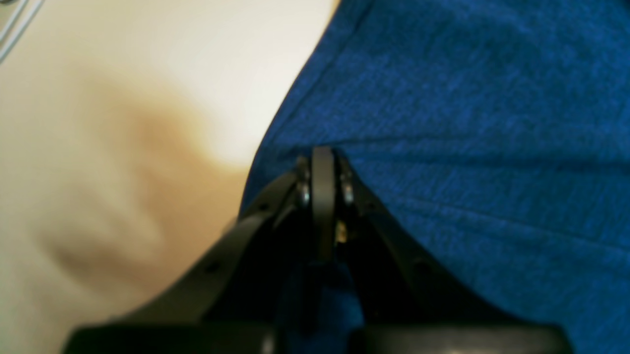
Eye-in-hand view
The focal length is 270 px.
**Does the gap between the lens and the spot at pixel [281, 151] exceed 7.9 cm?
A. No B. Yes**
B. Yes

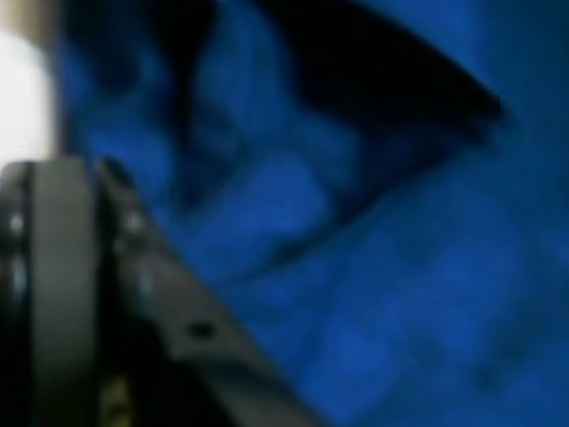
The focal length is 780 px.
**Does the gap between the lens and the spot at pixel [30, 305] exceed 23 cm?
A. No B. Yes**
A. No

